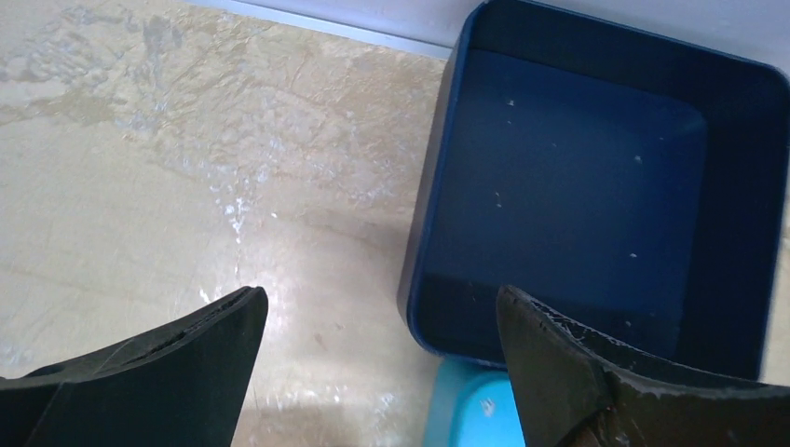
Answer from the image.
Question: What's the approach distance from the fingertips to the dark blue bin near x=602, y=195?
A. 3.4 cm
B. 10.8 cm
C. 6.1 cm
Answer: B

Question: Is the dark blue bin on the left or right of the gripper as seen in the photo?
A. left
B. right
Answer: B

